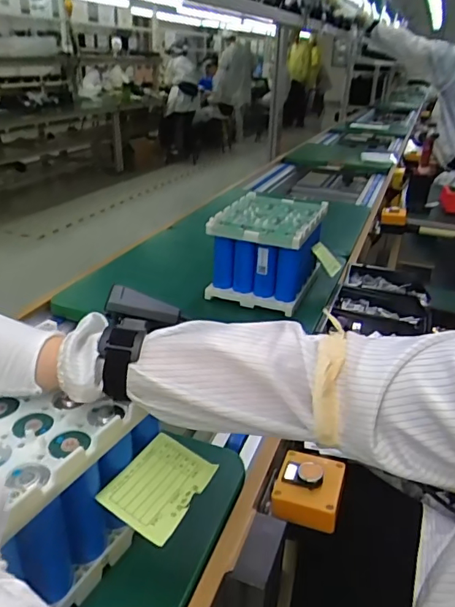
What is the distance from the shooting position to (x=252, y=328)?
1.356 feet

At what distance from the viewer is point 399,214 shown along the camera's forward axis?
146.0cm

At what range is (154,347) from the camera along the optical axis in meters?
0.409

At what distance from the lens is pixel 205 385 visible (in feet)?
1.303

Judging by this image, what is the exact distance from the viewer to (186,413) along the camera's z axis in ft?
1.317

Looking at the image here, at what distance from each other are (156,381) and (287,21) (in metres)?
1.327

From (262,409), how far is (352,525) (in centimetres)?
60.7

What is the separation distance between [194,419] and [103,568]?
0.568 ft

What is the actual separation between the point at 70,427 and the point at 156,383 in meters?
0.086

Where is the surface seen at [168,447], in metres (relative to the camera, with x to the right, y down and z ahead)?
(-0.056, 0.136, 0.460)

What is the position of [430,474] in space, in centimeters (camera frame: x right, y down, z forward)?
(14.8, 12.4, 35.2)

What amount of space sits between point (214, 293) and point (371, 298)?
0.979 ft

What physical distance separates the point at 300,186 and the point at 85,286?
141.1cm

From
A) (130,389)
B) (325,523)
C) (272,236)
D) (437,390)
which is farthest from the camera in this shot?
(272,236)

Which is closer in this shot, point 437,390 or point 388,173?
point 437,390

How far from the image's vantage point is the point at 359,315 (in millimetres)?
852

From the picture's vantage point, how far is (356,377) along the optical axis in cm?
36.0

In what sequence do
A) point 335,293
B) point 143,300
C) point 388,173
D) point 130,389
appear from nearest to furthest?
point 130,389
point 143,300
point 335,293
point 388,173

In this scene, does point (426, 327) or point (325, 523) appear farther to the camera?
point (426, 327)

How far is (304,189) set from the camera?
85.79 inches

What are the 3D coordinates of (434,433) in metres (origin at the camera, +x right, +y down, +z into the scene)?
(0.141, 0.089, 0.330)

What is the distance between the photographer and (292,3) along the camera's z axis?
54.93 inches

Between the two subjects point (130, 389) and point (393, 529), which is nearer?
point (130, 389)
